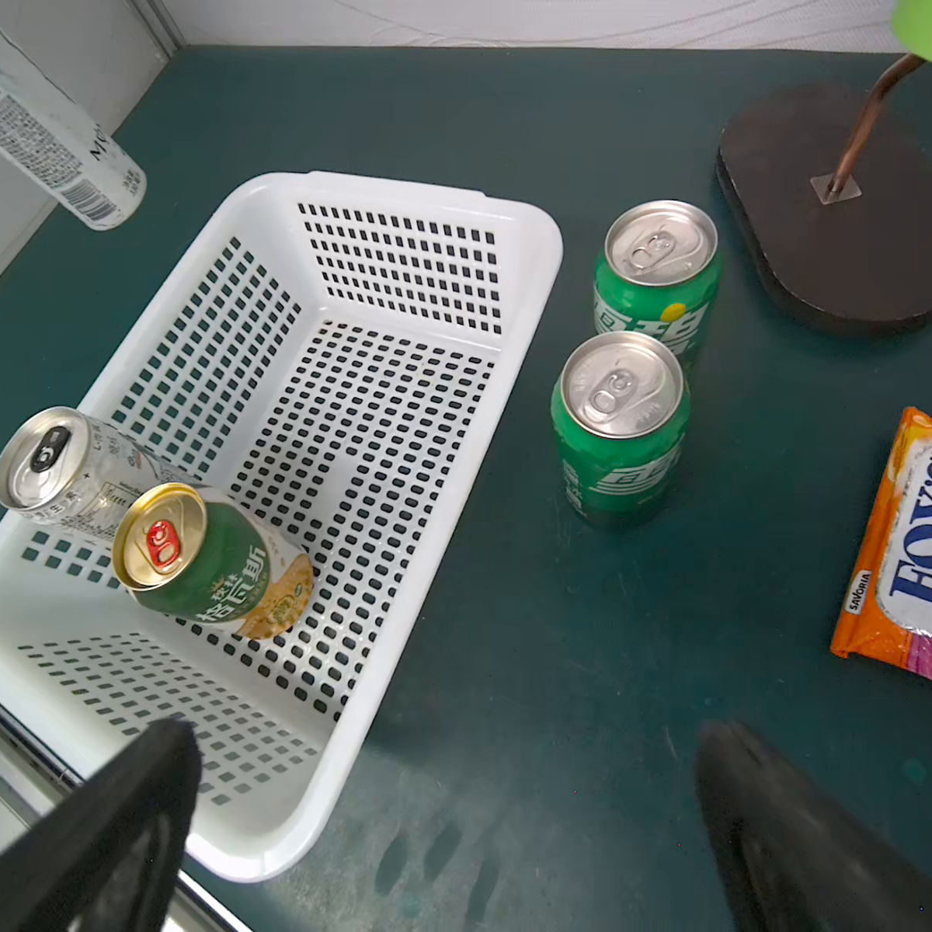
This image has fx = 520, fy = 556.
(1) What's the depth of the basket at (314, 366) in this frame?
A. 394.3cm B. 92.6cm C. 44.9cm D. 191.1cm
Solution: C
(2) Please give distance of the gold-topped can at (206, 565) from the basket at (314, 366).
A. 22.0cm B. 13.1cm C. 7.8cm D. 4.6cm
Solution: A
(3) Along the viewing direction, how far away is the gold-topped can at (206, 565)?
A. 13.6cm B. 26.7cm C. 6.9cm D. 52.5cm
Solution: B
